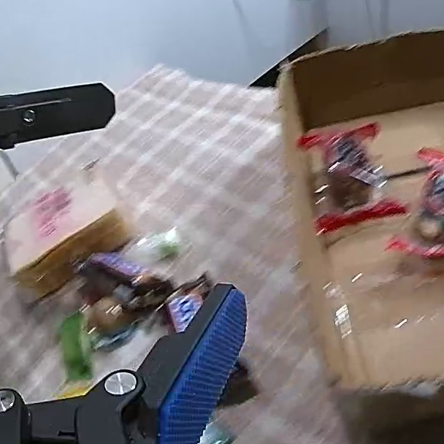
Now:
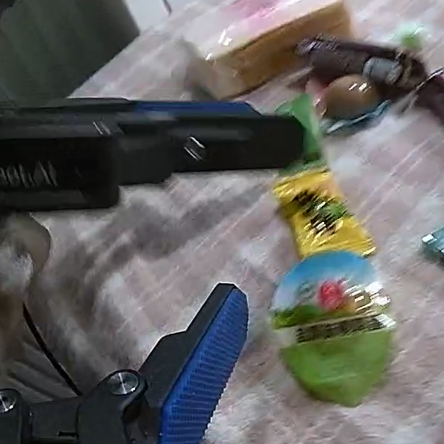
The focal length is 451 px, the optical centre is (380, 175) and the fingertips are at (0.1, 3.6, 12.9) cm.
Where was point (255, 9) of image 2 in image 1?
[50, 213]
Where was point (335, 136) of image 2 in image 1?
[100, 352]
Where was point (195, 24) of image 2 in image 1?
[3, 226]
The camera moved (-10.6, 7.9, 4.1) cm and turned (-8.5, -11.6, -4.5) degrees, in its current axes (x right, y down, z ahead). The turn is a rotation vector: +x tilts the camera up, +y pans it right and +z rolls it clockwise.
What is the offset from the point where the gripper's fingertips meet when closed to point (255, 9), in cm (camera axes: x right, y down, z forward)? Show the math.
Match in image 1: (50, 213)
Lens distortion: too large to triangulate
Estimated depth: about 27.4 cm
Right of the camera: about -8.2 cm
Down from the camera: about -10.9 cm
Offset = (right, down, depth) - fingertips = (-8.2, -10.9, 27.4) - (0.1, 3.6, 12.9) = (-8.3, -14.5, 14.5) cm
Between the fingers? no
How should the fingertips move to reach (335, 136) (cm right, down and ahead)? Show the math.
Match in image 1: (100, 352)
Lens distortion: too large to triangulate
Estimated depth: about 22.2 cm
Right of the camera = (x - centre x) * depth / focal length = (335 - 380) * 22.2 / 451 = -2.2 cm
Down from the camera = (y - centre y) * depth / focal length = (136 - 175) * 22.2 / 451 = -1.9 cm
Offset = (right, down, depth) - fingertips = (-2.2, -1.9, 22.2) - (0.1, 3.6, 12.9) = (-2.3, -5.5, 9.3) cm
Between the fingers? no
